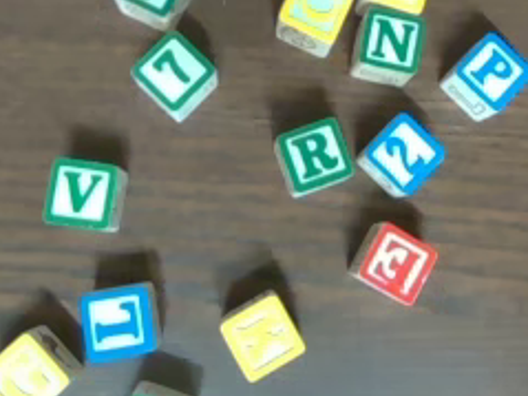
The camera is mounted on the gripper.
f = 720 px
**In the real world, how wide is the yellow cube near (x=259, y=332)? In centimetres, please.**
3.0 cm

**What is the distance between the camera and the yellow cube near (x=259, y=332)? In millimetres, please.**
330 mm

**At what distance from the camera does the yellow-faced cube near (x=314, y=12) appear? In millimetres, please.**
352 mm

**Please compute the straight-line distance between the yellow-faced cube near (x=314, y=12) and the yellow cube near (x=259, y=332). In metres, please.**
0.155 m

